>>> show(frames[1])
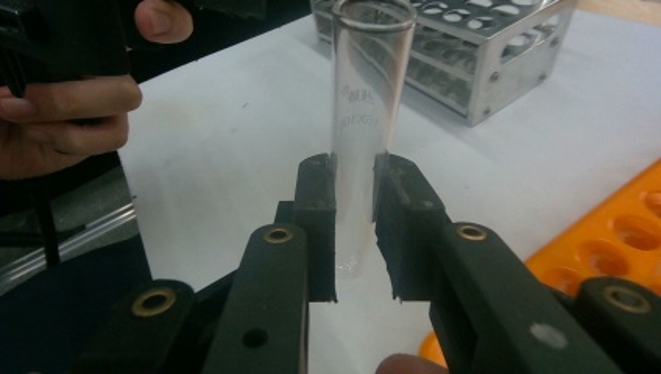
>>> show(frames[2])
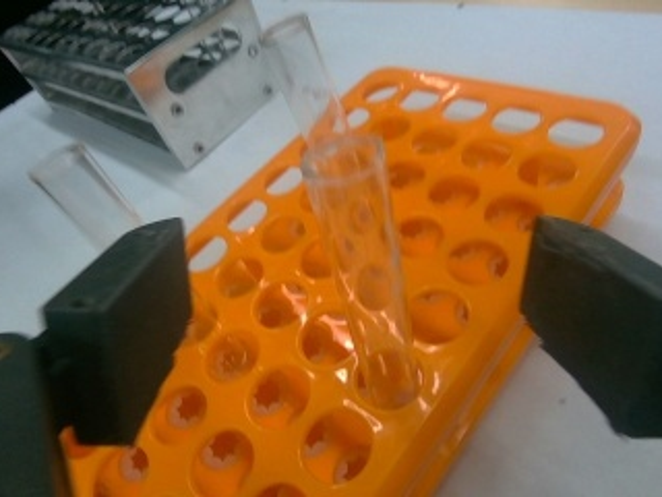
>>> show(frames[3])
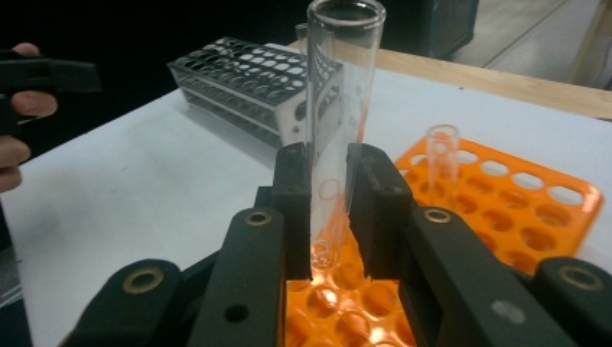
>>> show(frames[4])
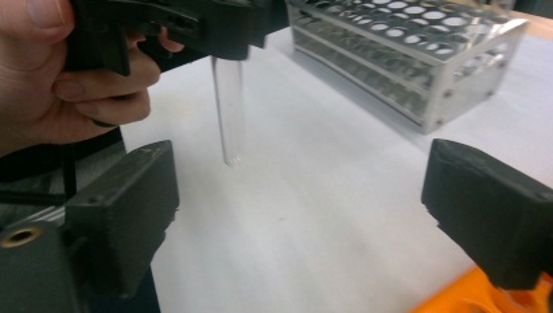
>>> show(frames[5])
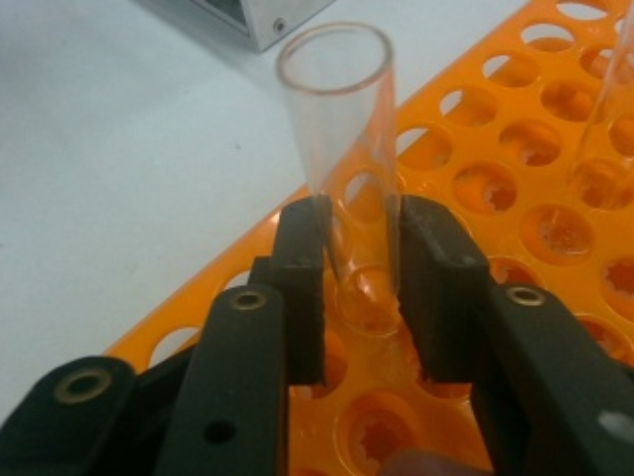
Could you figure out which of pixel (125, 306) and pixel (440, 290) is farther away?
Pixel (125, 306).
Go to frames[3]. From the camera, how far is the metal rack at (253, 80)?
348 mm.
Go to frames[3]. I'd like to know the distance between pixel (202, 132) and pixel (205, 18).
555 mm.
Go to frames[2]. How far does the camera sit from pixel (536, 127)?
171 mm.
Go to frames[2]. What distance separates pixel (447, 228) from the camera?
149 mm.
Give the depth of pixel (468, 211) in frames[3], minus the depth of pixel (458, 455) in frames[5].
120 mm.
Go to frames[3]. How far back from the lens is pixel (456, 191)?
218 mm.
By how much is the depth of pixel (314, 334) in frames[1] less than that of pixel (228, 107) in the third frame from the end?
193 mm.
